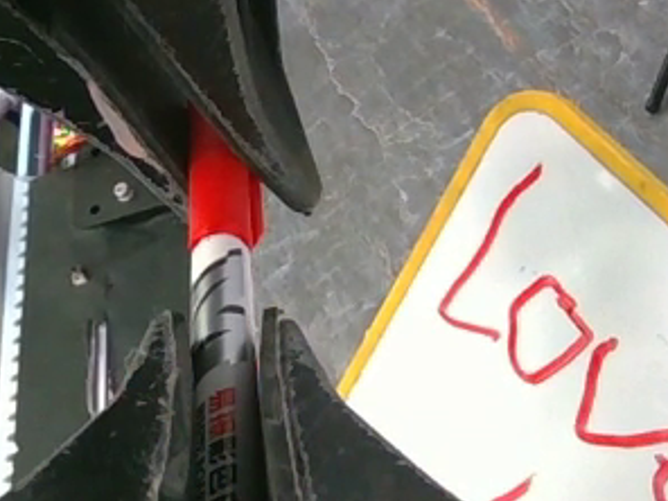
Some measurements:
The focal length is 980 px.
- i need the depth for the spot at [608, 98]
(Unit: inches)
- 18.4 inches
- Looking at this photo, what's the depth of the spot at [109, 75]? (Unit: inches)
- 6.0 inches
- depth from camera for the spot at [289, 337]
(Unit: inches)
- 5.0 inches
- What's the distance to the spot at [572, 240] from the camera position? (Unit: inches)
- 11.0 inches
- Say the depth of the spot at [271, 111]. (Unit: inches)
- 7.0 inches
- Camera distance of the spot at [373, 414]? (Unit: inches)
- 13.9 inches
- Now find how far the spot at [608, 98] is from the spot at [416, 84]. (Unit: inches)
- 3.8 inches
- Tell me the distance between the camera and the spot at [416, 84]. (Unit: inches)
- 20.1 inches
